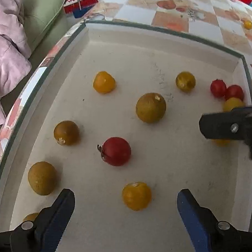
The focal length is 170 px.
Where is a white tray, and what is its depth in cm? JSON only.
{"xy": [179, 40], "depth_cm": 17.2}
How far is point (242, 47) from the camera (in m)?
0.21
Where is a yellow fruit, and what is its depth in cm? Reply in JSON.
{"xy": [137, 195], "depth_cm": 11.8}
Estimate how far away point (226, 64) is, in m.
0.18
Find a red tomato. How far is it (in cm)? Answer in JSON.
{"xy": [116, 151], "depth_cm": 12.8}
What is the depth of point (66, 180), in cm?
14.1
